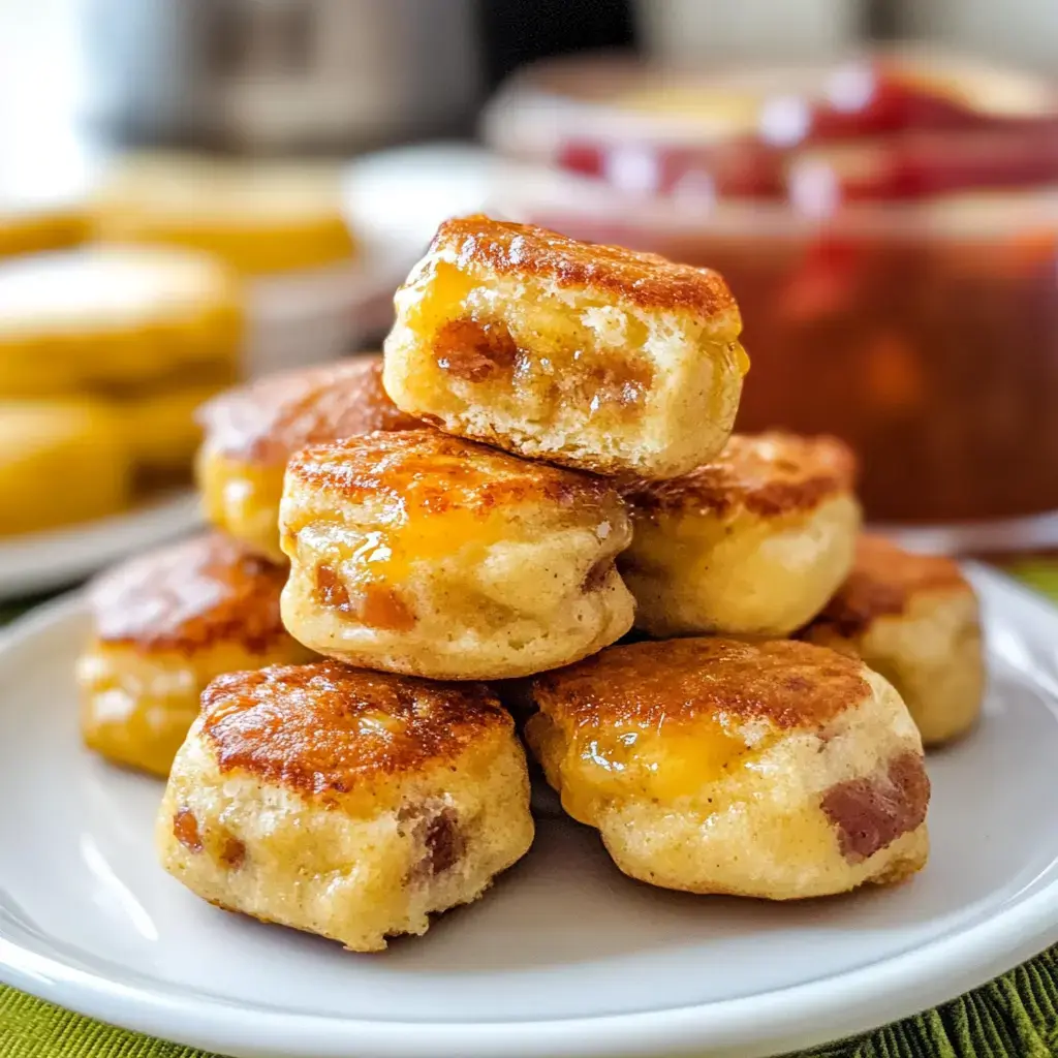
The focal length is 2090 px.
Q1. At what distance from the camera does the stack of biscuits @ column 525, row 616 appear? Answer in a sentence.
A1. The camera depth at the stack of biscuits @ column 525, row 616 is 0.294 metres.

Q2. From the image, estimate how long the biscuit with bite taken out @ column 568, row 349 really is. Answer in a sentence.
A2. The estimate for the length of the biscuit with bite taken out @ column 568, row 349 is 0.050 metres.

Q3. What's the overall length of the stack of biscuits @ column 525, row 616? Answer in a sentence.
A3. The real-world length of the stack of biscuits @ column 525, row 616 comes to approximately 0.125 metres.

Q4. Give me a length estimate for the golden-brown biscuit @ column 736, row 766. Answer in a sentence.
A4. A ruler laid along the golden-brown biscuit @ column 736, row 766 would read about 0.057 metres.

